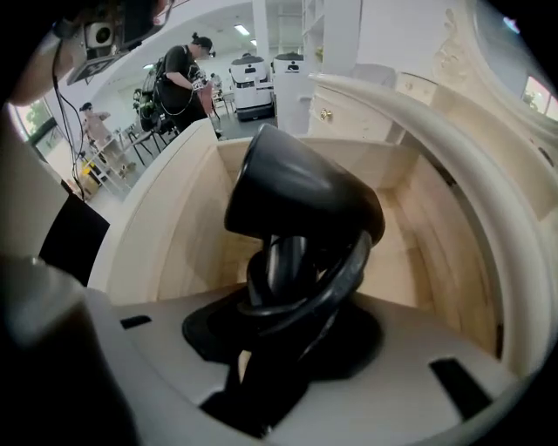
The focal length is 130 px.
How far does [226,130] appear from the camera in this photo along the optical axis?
5.803ft

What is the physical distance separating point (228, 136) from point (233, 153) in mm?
1979

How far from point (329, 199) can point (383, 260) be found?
11.7cm

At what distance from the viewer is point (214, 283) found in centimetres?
11.4

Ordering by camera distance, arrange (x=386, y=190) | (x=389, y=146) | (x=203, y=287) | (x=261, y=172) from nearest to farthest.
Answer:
(x=261, y=172), (x=203, y=287), (x=389, y=146), (x=386, y=190)

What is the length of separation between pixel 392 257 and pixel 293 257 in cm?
13.6

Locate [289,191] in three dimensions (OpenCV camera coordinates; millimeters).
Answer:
(5, -17, 78)

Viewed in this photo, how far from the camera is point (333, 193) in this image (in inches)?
3.37

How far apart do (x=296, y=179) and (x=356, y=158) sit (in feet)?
0.363

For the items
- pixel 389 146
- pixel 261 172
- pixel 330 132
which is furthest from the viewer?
pixel 330 132

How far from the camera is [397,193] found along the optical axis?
16.9cm

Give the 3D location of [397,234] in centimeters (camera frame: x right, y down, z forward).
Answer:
(15.6, 2.0, 14.2)

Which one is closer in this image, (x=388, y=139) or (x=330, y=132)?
(x=388, y=139)

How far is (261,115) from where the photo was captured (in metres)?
1.844

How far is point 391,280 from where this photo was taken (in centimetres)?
11.6

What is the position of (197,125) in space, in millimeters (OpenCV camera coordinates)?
(-83, -94, 101)

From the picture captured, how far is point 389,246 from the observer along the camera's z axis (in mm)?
136

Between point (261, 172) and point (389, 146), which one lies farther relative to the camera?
point (389, 146)

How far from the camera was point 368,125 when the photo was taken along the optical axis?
16.3 centimetres

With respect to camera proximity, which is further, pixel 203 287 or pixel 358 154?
pixel 358 154

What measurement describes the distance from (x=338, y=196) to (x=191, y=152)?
12.3 centimetres

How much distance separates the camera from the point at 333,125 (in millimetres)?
266

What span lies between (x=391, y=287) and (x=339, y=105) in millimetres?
340
